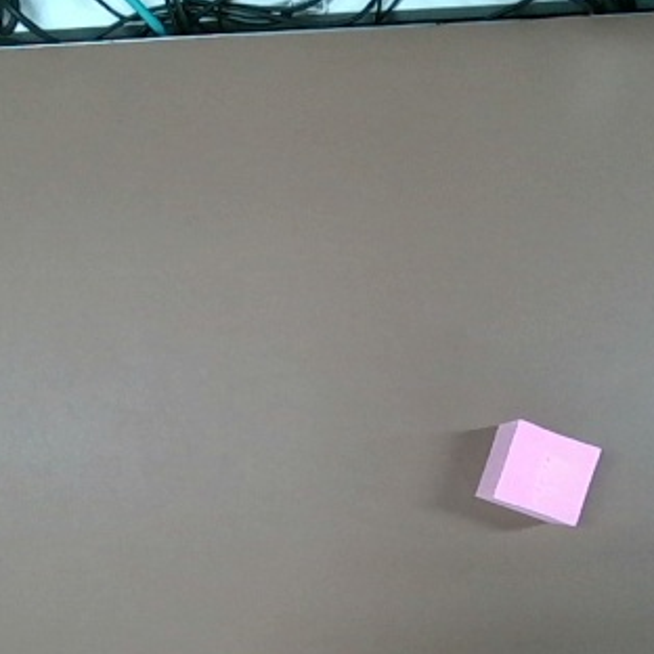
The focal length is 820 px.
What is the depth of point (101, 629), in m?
0.649
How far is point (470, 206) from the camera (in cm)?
66.0
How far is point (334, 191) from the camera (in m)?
0.664
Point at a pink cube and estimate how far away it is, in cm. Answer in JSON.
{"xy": [539, 472], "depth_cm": 58.5}
